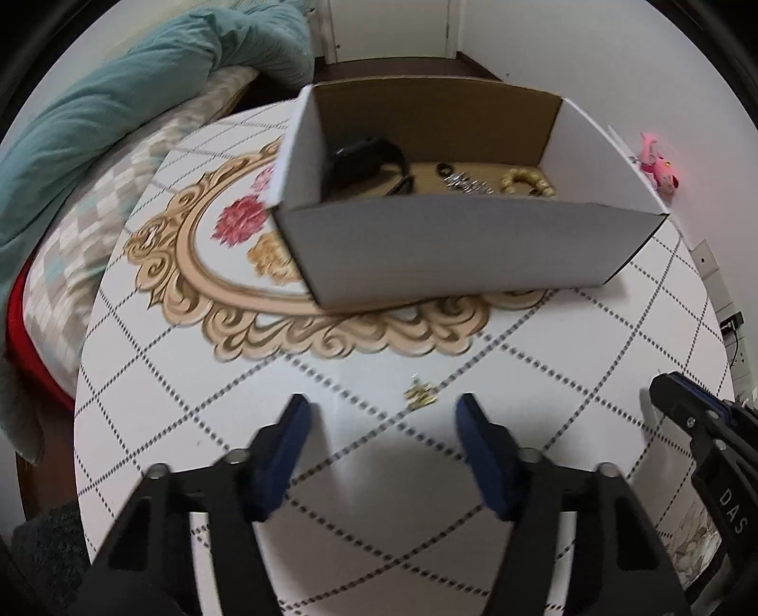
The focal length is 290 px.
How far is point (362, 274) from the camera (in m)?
0.12
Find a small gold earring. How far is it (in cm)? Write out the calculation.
Location: (419, 396)
Edge pixels: (411, 411), (427, 382)
Size in pixels = √((427 - 411)² + (411 - 382)²) = 33 px
Actual size ≈ 1.5 cm
Depth = focal length × actual size / size in pixels = 290 × 1.5 / 33 = 13.2 cm
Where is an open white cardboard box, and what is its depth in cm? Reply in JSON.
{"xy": [455, 247], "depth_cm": 10.8}
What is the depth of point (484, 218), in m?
0.09
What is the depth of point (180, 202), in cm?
19.7
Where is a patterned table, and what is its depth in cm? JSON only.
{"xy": [332, 370], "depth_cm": 13.5}
